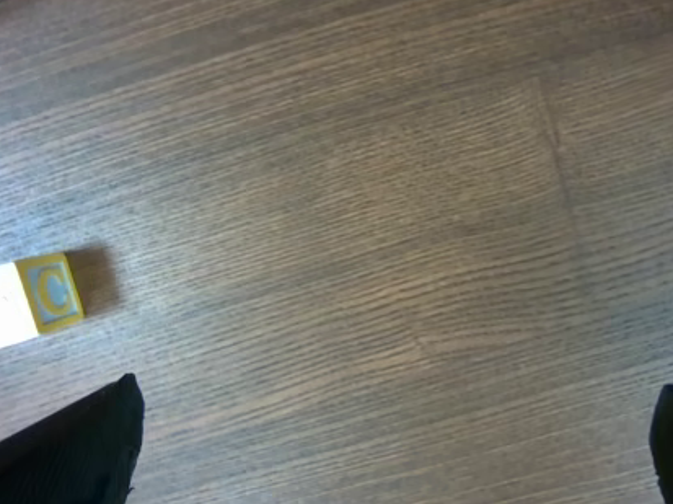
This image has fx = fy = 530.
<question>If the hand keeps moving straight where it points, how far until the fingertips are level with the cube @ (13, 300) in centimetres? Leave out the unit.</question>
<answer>9.0</answer>
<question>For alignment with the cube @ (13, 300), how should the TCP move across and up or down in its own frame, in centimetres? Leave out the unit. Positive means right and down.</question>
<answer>[-14.3, 3.8]</answer>
